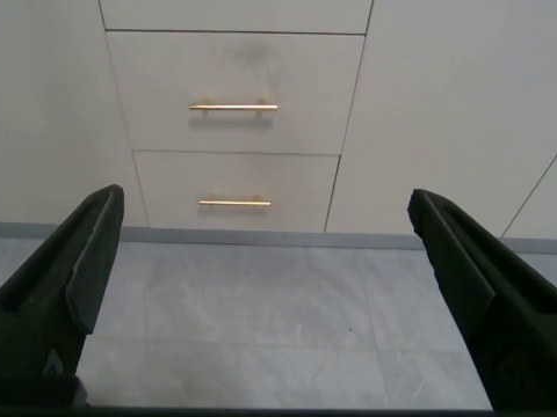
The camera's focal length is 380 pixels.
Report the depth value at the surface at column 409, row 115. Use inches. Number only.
27.5
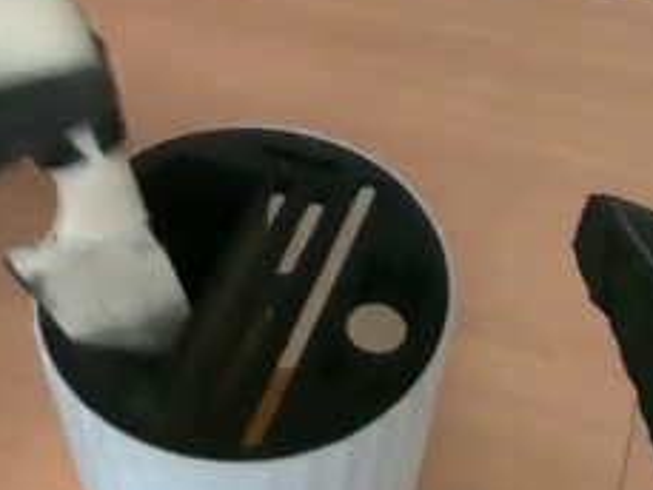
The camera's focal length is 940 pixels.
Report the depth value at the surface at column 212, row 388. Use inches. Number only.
12.5
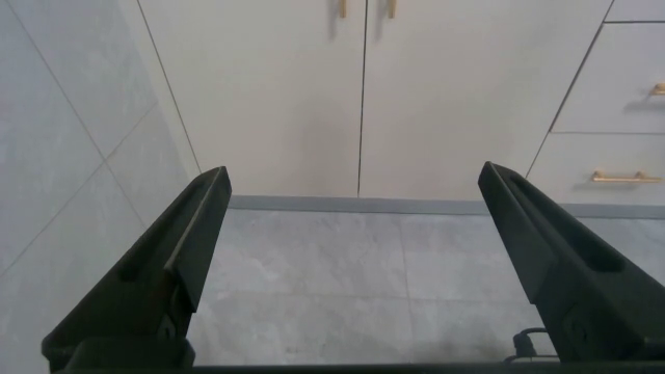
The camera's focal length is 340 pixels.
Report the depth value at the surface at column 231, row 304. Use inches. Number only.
33.0
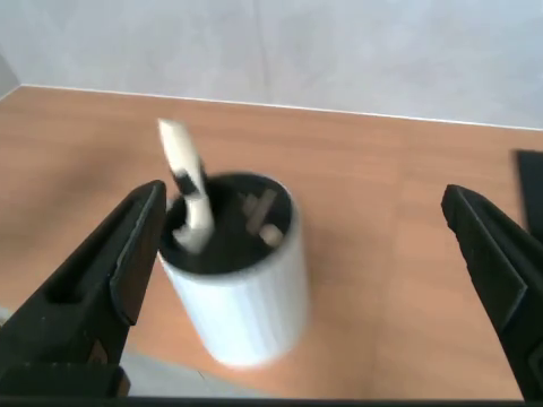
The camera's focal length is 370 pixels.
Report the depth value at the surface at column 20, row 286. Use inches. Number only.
25.1
